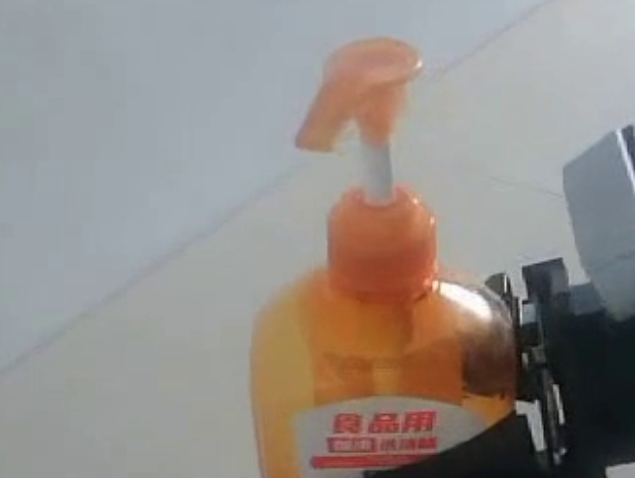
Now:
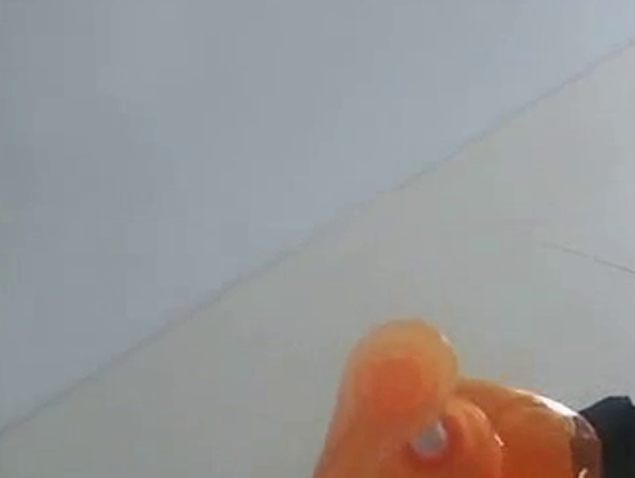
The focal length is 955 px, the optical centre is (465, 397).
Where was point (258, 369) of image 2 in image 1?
[216, 321]
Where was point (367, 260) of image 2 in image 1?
[320, 209]
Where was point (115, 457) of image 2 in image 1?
[79, 414]
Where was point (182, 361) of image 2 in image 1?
[140, 319]
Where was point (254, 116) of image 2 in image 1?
[191, 68]
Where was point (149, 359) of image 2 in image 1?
[107, 319]
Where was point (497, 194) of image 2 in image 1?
[449, 135]
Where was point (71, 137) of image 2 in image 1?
[4, 96]
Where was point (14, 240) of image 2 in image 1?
out of view
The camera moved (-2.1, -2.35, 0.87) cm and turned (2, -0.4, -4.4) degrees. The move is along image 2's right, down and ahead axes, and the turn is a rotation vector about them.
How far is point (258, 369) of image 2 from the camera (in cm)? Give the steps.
In image 1: (216, 321)
Lens distortion: small
Without the rotation = (216, 321) rotated by (-2, 0.4, 4.4) degrees = (229, 336)
Shift in y = 336 - 369 = -33 px
Pixels from centre = 336 - 397 = -61 px
Depth = (focal length × move down - pixels from centre × move ahead) / shift = (955 × (-2.35) - (-61) × 0.87) / (-33) = (-2244.25 - (-53.07)) / (-33) = -2191.18 / (-33) = 66.4 cm
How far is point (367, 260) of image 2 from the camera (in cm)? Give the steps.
In image 1: (320, 209)
Lens distortion: small
Without the rotation = (320, 209) rotated by (-2, 0.4, 4.4) degrees = (341, 233)
Shift in y = 233 - 260 = -27 px
Pixels from centre = 233 - 397 = -164 px
Depth = (focal length × move down - pixels from centre × move ahead) / shift = (955 × (-2.35) - (-164) × 0.87) / (-27) = (-2244.25 - (-142.68)) / (-27) = -2101.57 / (-27) = 77.8 cm
